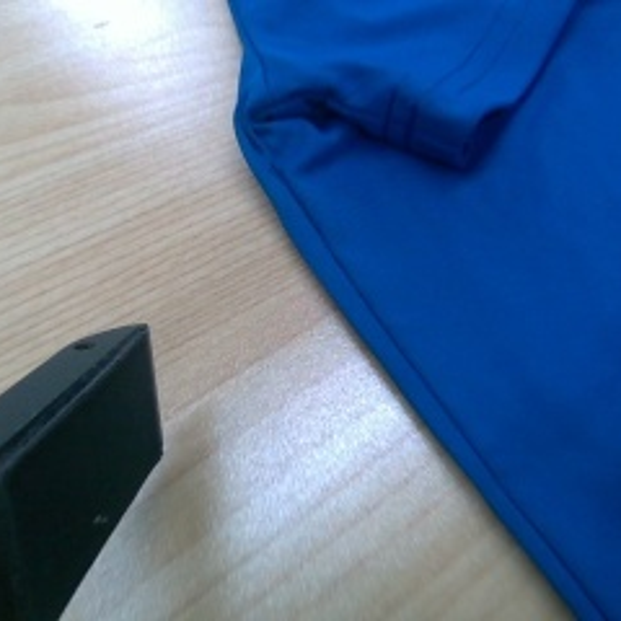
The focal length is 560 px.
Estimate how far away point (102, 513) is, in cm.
7.2
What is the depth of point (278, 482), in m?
0.103
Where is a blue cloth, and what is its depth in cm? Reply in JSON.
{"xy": [580, 179], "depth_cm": 13.6}
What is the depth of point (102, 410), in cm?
7.2
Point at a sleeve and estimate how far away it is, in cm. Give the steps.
Location: (417, 68)
Endpoints: (241, 84), (529, 84)
Size in the image = 529 - 241 = 288 px
Actual size: about 7.6 cm
Distance = focal length * actual size / size in the image = 560 * 7.6 / 288 = 14.8 cm
